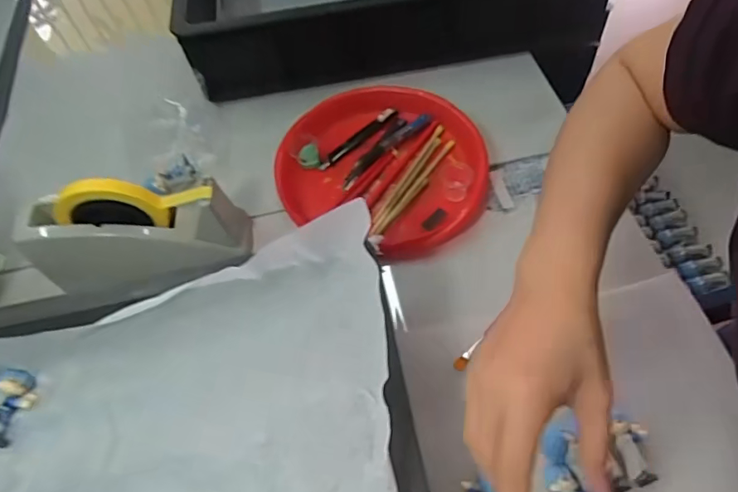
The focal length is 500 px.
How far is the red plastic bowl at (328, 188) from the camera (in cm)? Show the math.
Edge pixels: (273, 173), (489, 173)
Physical span ~ 26.6 cm
Span in pixels = 489 - 273 = 216 px
Distance = focal length * physical span / span in pixels = 500 * 26.6 / 216 = 61.6 cm
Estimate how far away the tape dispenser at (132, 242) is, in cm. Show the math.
Edge pixels: (15, 245), (250, 217)
Physical span ~ 25.4 cm
Span in pixels = sqrt((250 - 15)**2 + (245 - 217)**2) = 237 px
Distance = focal length * physical span / span in pixels = 500 * 25.4 / 237 = 53.6 cm
